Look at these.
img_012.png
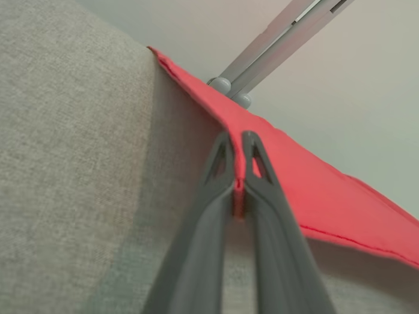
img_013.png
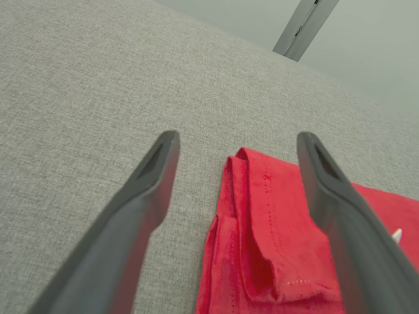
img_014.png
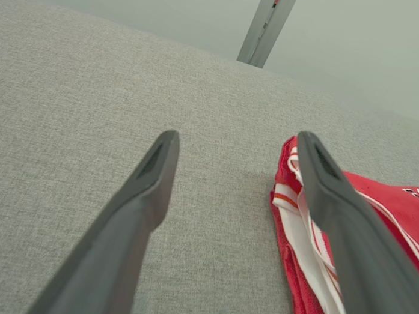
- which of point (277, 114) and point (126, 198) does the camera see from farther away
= point (277, 114)
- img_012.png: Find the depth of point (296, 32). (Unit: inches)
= 19.7
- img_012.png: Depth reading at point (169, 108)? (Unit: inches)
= 8.1
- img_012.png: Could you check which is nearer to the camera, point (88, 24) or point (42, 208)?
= point (42, 208)
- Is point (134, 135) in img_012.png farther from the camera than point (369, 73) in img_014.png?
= nope
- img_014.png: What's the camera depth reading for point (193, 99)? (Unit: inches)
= 11.9
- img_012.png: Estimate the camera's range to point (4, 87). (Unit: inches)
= 5.4
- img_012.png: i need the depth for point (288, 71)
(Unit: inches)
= 22.2
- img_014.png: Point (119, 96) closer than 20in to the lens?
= yep
